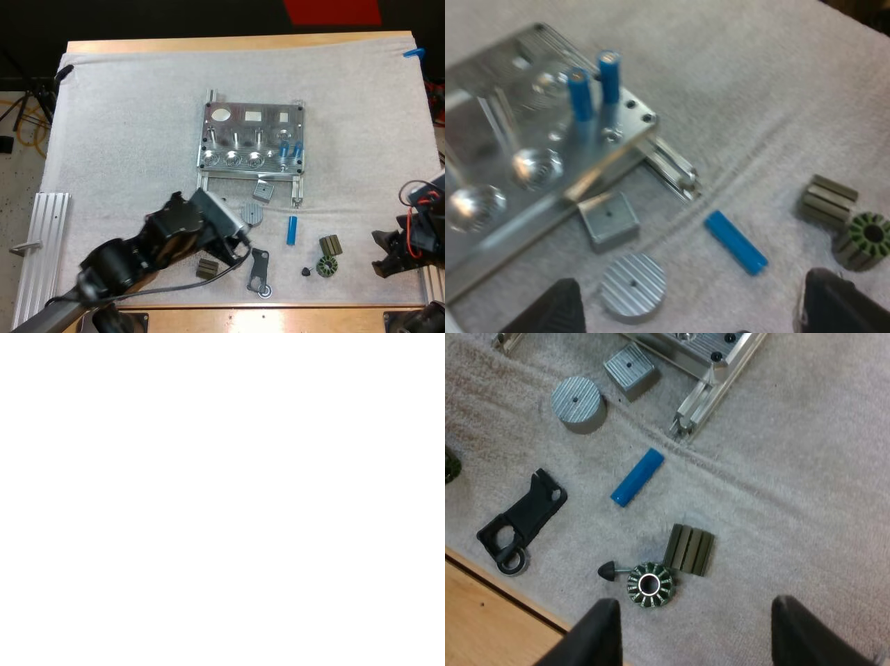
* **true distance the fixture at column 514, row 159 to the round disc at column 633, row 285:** 140 mm
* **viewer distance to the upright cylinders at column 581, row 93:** 345 mm
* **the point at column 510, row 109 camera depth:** 374 mm
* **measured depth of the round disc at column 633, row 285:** 324 mm
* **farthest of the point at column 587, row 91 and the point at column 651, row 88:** the point at column 651, row 88
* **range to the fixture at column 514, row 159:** 347 mm
